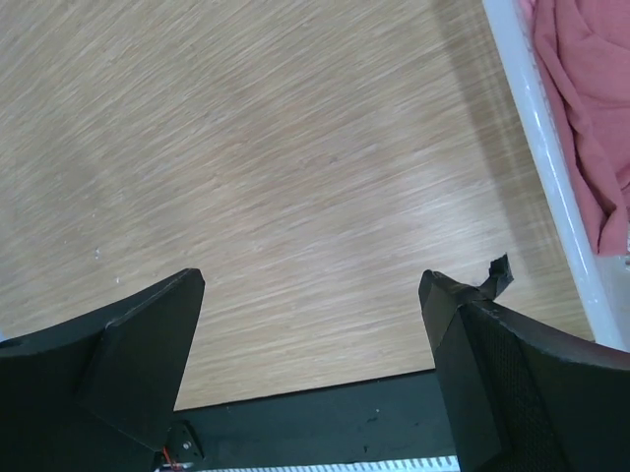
Is the fabric near 581,34 right of the gripper or left of it?
[a] left
[b] right
-> [b] right
How far to go forward till I'm level with the fabric near 581,34?
[a] 5 cm
[b] 12 cm
[c] 17 cm
[d] 8 cm
-> [c] 17 cm
